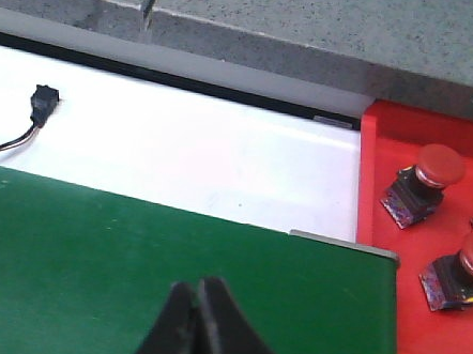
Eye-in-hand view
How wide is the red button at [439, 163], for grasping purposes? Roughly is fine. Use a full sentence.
Width-wise, the red button at [439, 163] comes in at 4 cm.
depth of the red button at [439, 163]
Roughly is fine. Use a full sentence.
The camera sees the red button at [439, 163] at a depth of 41 cm.
